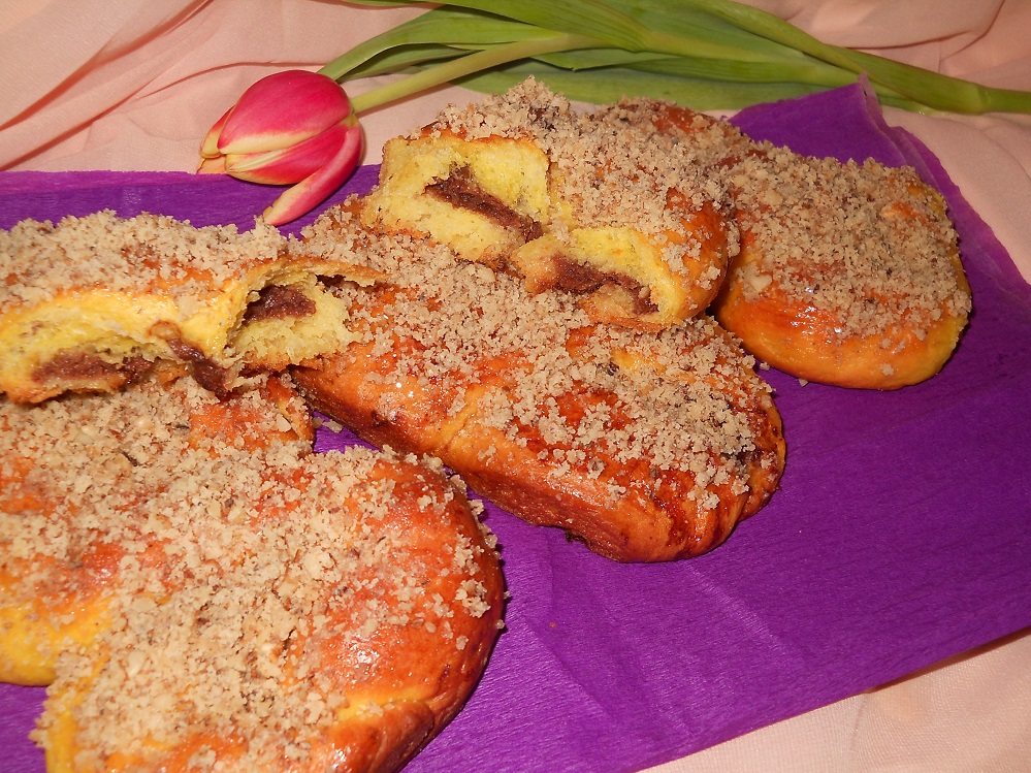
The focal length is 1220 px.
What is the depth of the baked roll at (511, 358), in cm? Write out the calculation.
Endpoints: (303, 249), (774, 407)
Actual span ~ 15.1 cm
Span in the image = sqrt((774 - 303)**2 + (407 - 249)**2) = 497 px
Distance from the camera = focal length * actual span / span in the image = 1220 * 15.1 / 497 = 37.1 cm
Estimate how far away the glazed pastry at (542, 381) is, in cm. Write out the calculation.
Endpoints: (303, 248), (777, 409)
Actual span ~ 15.2 cm
Span in the image = sqrt((777 - 303)**2 + (409 - 248)**2) = 501 px
Distance from the camera = focal length * actual span / span in the image = 1220 * 15.2 / 501 = 37.0 cm
